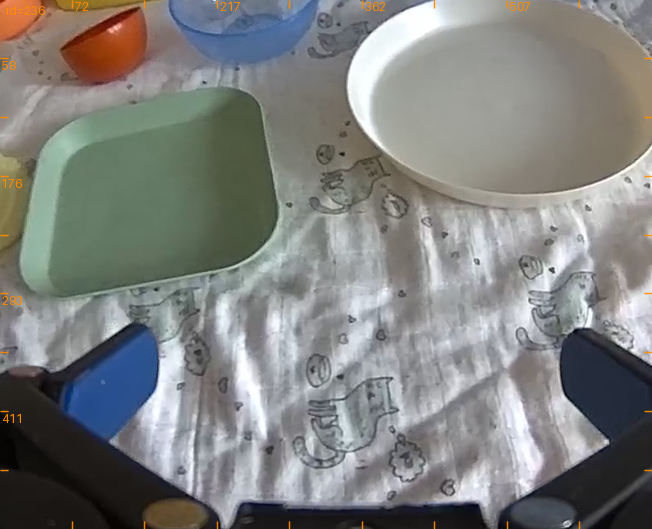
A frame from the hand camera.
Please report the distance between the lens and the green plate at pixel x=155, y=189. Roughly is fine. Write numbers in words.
Thirty-four centimetres
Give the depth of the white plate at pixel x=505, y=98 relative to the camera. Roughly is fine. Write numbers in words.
Thirty-five centimetres
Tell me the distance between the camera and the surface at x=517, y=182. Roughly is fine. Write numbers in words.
Thirty-two centimetres
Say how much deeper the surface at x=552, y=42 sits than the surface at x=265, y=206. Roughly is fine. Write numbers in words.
Six centimetres
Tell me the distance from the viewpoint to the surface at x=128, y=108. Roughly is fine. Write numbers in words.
Thirty-seven centimetres
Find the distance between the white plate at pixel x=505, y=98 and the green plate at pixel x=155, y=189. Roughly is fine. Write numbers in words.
Twenty-one centimetres
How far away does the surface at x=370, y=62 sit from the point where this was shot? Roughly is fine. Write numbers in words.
Thirty-eight centimetres
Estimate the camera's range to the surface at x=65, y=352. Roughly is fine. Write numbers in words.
Twenty-nine centimetres
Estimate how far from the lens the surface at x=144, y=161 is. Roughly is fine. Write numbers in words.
Thirty-six centimetres
